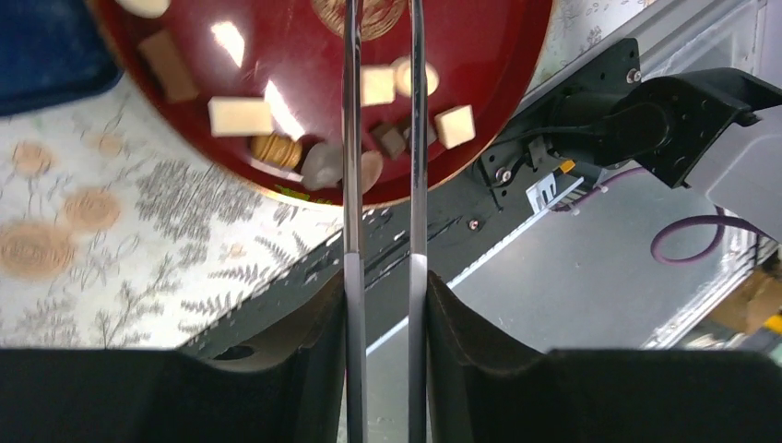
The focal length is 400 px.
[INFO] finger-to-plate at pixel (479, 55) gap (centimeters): 23.8
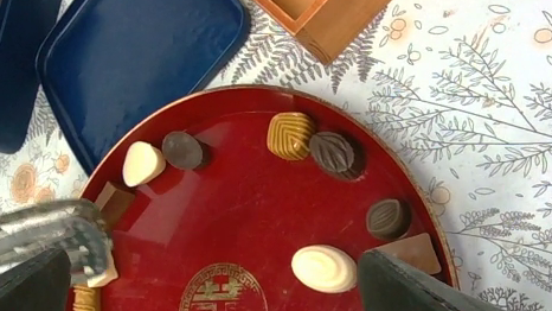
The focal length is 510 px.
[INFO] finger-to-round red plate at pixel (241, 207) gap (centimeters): 19.7
